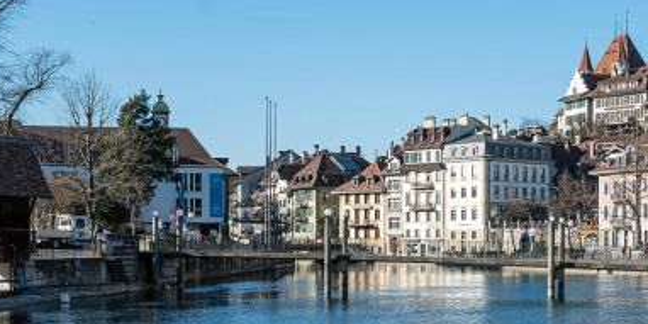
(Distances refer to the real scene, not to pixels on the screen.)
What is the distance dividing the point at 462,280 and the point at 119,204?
2128 cm

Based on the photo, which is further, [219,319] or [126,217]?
[126,217]

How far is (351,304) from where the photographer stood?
51705 millimetres

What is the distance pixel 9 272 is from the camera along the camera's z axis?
50.3 meters

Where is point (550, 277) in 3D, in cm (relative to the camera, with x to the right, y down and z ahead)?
(1058, 541, 5691)

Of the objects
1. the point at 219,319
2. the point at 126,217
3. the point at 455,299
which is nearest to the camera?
the point at 219,319

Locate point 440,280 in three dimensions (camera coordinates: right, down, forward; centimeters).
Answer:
(702, 720, 7340)

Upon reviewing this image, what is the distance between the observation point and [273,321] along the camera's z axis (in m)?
42.3

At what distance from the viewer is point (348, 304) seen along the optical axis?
2032 inches

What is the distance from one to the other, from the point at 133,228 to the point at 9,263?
2446 centimetres

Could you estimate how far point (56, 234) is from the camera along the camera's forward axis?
75.0 m

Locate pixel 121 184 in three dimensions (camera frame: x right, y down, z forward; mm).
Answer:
(-12001, 1305, 71212)

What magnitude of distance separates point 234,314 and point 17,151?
12009 mm

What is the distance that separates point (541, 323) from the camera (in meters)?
41.1

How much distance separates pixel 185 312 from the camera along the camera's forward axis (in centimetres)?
4604

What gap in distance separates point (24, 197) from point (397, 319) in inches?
641

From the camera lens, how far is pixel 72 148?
7796 cm

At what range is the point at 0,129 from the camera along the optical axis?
248 feet

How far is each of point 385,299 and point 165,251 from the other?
14.3m

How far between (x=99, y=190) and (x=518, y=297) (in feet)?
87.0

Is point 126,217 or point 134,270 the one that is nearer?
point 134,270

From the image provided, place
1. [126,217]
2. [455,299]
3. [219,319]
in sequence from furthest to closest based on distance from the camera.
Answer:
[126,217] > [455,299] > [219,319]
